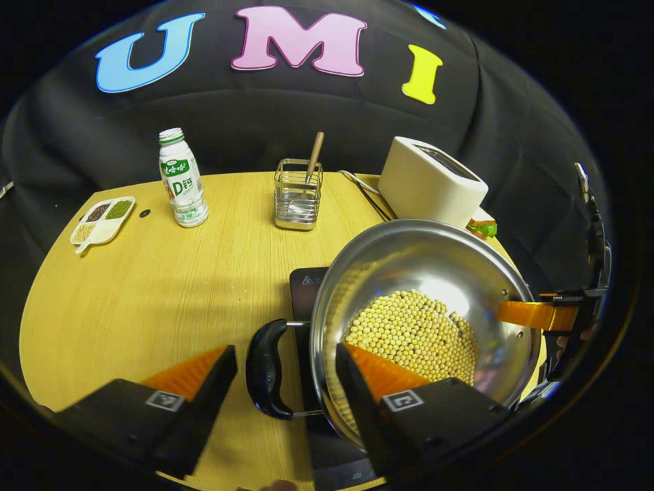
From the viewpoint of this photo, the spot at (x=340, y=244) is 363 millimeters away.
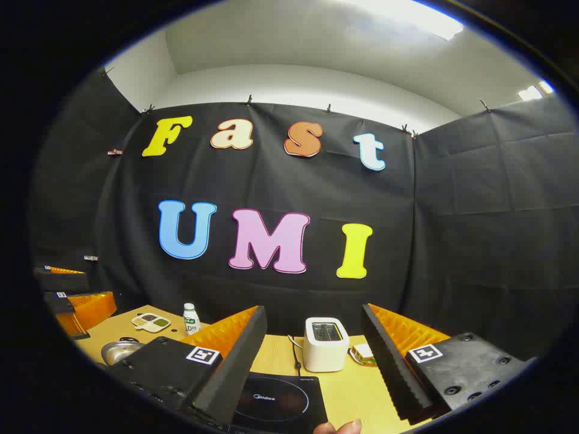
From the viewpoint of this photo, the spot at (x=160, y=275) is 841 millimeters away.
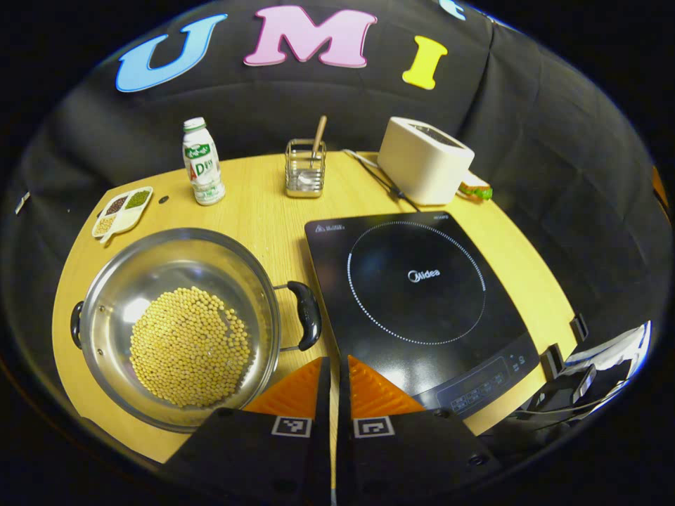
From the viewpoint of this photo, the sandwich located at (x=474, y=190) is 453 millimeters away.
